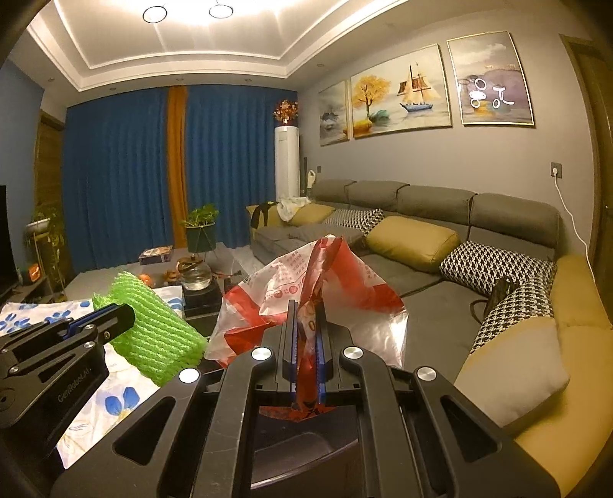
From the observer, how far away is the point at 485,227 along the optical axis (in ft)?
3.808

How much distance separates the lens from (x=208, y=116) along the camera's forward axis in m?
2.707

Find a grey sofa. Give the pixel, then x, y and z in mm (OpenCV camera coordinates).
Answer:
[397, 273], at (541, 133, 1308)

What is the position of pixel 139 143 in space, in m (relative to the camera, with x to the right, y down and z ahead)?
(-2.192, -1.418, 2.335)

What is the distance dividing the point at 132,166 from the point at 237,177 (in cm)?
153.5

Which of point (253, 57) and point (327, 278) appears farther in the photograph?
point (253, 57)

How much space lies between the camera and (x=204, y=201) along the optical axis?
9.884ft

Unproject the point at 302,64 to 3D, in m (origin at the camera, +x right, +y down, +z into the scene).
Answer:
(-0.034, -2.325, 2.286)

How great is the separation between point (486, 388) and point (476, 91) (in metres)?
1.849

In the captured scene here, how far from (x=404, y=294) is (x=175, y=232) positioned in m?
2.930

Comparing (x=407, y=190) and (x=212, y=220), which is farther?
(x=407, y=190)

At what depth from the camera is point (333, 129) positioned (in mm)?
2633

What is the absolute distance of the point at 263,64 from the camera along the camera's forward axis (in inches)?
96.56

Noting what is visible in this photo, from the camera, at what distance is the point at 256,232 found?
2.541 metres

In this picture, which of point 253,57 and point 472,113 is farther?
point 253,57

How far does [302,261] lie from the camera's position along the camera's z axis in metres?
0.165

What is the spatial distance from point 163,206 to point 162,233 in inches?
14.61

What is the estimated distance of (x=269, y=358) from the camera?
78mm
